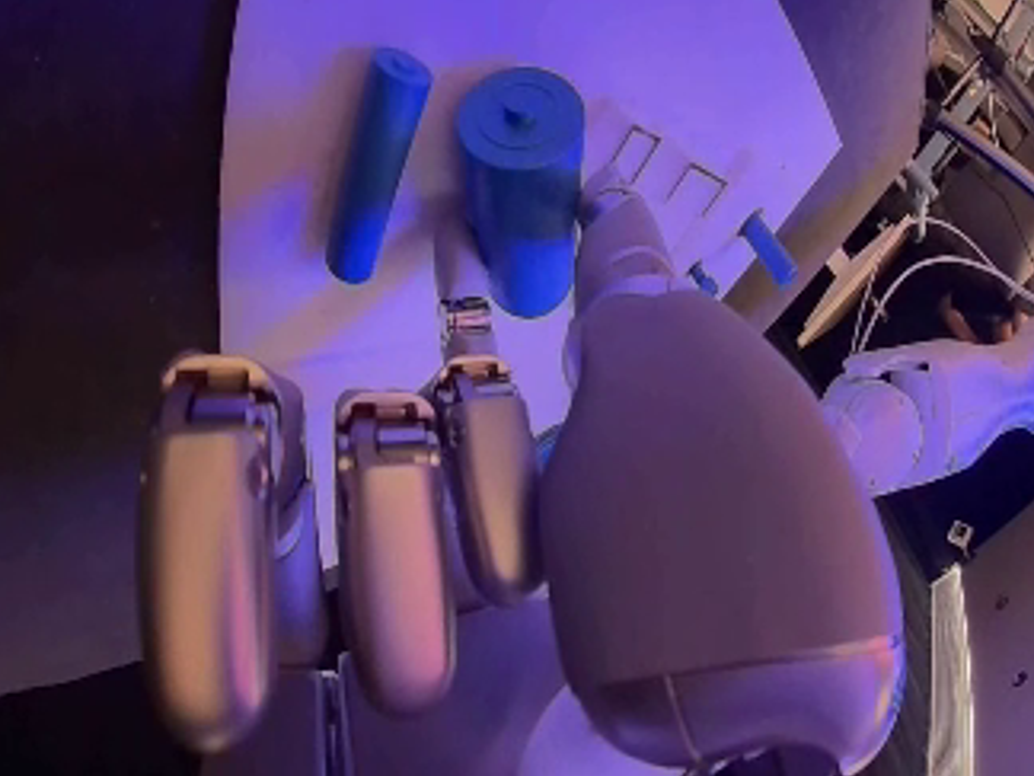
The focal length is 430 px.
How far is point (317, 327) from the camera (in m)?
0.133
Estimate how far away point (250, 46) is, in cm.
6.7
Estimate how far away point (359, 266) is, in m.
0.106
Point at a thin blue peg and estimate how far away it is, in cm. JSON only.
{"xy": [378, 158], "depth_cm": 8.9}
